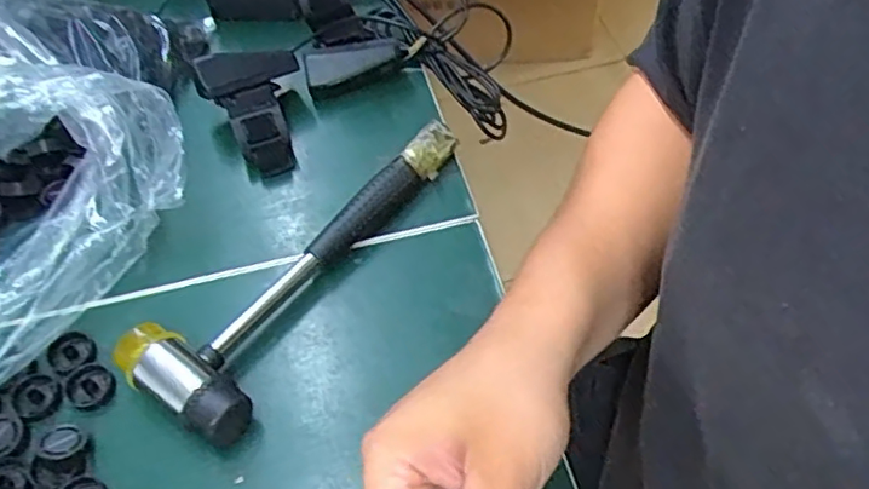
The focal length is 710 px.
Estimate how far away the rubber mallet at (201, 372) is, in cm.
43.2
